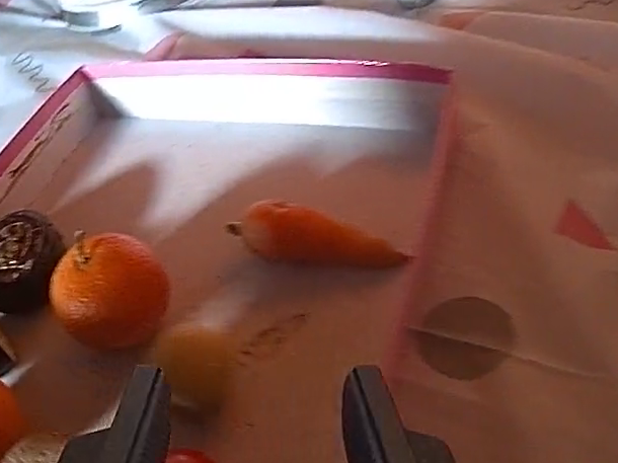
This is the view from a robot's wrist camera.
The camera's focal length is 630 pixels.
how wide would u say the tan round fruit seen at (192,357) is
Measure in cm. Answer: Around 2.3 centimetres
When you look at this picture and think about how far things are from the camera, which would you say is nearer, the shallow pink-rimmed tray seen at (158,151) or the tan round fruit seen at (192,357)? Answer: The tan round fruit
